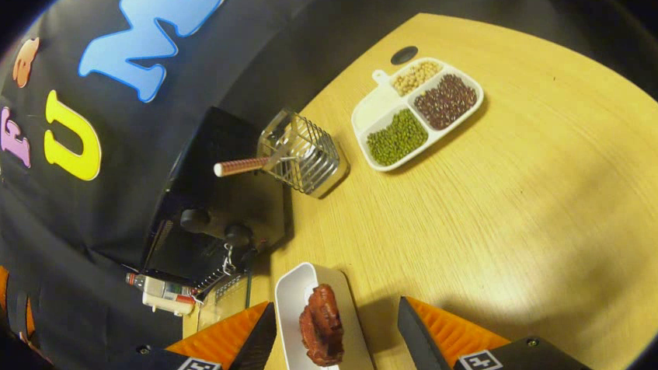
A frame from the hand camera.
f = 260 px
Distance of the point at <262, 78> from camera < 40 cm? Nope.
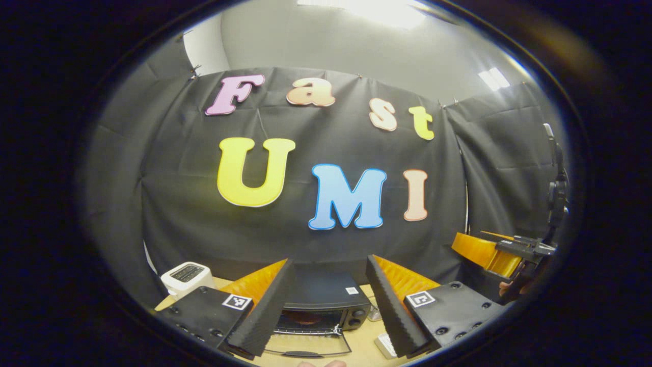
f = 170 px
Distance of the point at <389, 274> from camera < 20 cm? Yep.
